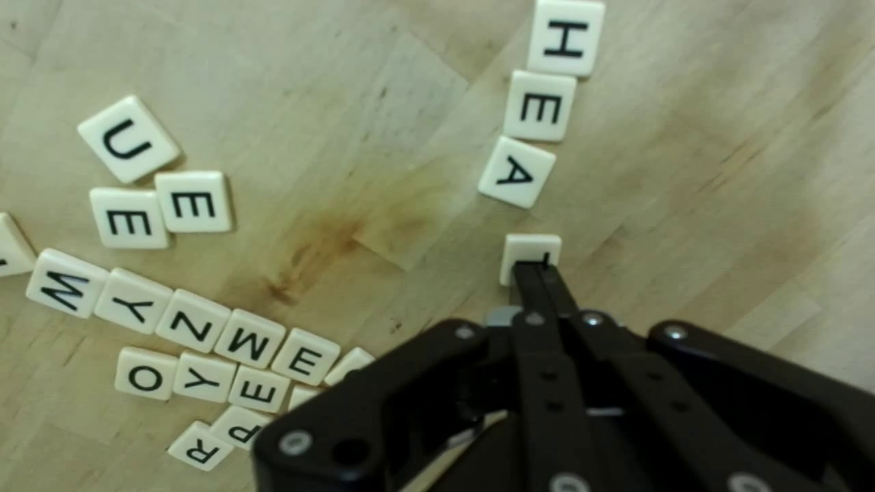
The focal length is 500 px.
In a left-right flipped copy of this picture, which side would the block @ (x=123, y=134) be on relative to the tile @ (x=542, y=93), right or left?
right
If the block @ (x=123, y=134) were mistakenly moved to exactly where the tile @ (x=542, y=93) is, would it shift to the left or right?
right
